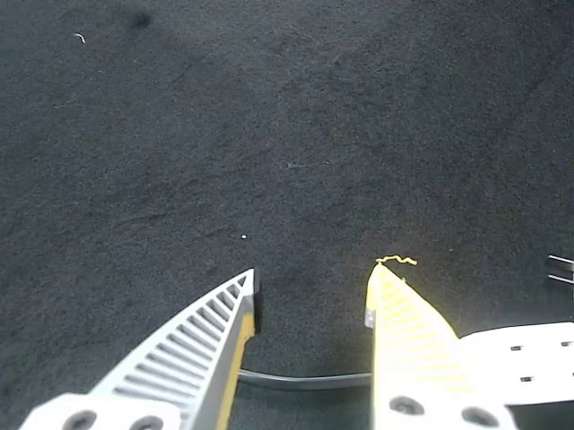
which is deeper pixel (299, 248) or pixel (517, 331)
Pixel (299, 248).
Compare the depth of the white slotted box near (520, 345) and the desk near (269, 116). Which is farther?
The desk.
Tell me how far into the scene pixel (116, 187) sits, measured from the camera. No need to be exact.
Roughly 216 mm.
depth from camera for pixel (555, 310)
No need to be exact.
Roughly 195 mm.
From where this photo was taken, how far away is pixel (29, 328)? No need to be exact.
Roughly 183 mm.
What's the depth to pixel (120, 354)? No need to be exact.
Roughly 180 mm.
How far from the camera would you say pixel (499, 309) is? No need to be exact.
Roughly 194 mm.
